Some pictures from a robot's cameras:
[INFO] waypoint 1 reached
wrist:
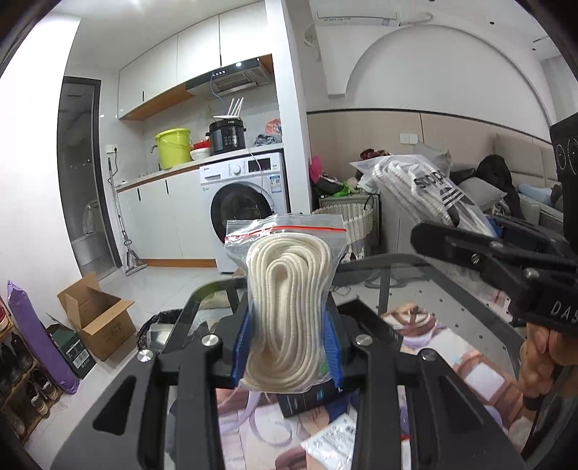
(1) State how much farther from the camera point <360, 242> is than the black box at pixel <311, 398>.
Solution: Seen from the camera, point <360, 242> lies further off than the black box at pixel <311, 398> by about 101.7 cm.
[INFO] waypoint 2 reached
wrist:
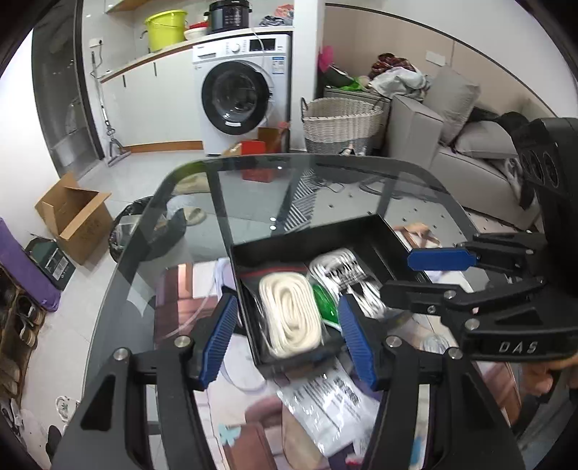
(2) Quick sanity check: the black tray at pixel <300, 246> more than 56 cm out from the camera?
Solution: no
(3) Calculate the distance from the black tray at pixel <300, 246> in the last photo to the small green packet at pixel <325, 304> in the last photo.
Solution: The distance of the black tray at pixel <300, 246> in the last photo from the small green packet at pixel <325, 304> in the last photo is about 6.8 cm.
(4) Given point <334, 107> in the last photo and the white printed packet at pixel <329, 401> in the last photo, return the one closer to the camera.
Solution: Between the white printed packet at pixel <329, 401> in the last photo and point <334, 107> in the last photo, the nearer to the camera turns out to be the white printed packet at pixel <329, 401> in the last photo.
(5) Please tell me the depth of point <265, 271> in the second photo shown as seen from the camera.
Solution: Seen from the camera, point <265, 271> in the second photo shown lies at a depth of 22.8 cm.
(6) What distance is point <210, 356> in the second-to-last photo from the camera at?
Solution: Looking through the camera, point <210, 356> in the second-to-last photo is about 7.0 cm away.
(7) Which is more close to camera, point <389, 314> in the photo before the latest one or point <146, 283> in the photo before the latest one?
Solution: Comparing point <389, 314> in the photo before the latest one with point <146, 283> in the photo before the latest one, the nearer to the camera is point <389, 314> in the photo before the latest one.
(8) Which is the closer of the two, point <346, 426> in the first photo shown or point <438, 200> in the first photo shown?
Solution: Looking at point <346, 426> in the first photo shown and point <438, 200> in the first photo shown, what sits nearer the lens is point <438, 200> in the first photo shown.
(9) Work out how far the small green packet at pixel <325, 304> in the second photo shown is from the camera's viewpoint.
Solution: The scene depth at the small green packet at pixel <325, 304> in the second photo shown is 22.9 cm.
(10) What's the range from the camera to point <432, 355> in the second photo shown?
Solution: The distance between the lens and point <432, 355> in the second photo shown is 6.5 cm.
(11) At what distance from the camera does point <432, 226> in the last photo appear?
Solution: Point <432, 226> in the last photo appears at a camera distance of 37.5 cm.
